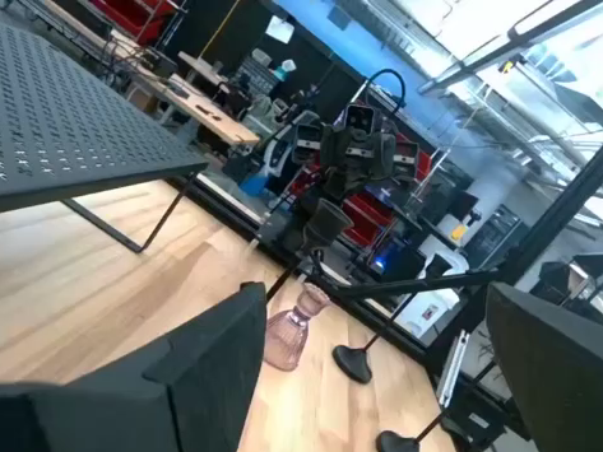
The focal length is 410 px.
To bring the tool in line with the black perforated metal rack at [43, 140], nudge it left.
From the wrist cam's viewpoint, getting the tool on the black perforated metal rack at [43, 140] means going up.
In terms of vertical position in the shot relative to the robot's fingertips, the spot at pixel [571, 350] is further down.
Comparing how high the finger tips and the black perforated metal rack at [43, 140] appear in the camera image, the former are lower.
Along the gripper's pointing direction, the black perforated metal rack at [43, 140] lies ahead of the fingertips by 15cm.
